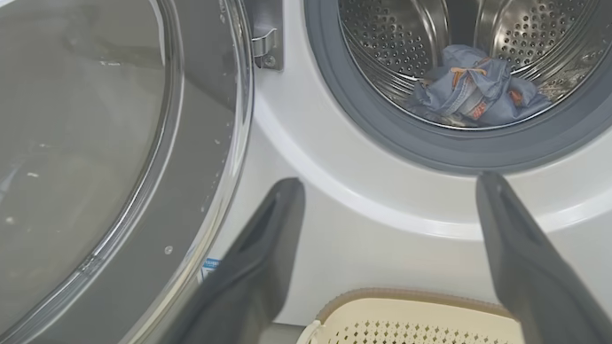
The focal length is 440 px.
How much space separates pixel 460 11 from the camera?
23.81 inches

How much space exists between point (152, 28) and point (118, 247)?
5.42 inches

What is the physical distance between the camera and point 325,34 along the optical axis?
36.6cm

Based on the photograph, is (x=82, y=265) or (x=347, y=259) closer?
(x=82, y=265)

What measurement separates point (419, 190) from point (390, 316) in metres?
0.16

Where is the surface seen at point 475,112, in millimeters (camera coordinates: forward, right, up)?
(464, 190, 65)

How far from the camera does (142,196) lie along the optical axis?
308mm

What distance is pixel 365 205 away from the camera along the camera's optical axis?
475mm

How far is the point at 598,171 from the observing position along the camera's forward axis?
395 millimetres

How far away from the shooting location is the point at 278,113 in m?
0.43

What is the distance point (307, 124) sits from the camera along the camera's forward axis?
1.418 feet

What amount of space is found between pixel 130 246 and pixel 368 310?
300mm

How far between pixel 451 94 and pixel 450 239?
15.9cm

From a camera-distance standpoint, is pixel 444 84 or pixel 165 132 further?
pixel 444 84

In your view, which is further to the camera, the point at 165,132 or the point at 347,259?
the point at 347,259

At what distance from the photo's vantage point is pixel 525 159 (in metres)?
0.41

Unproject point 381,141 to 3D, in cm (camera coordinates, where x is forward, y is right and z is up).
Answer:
(42.6, 7.4, 2.9)
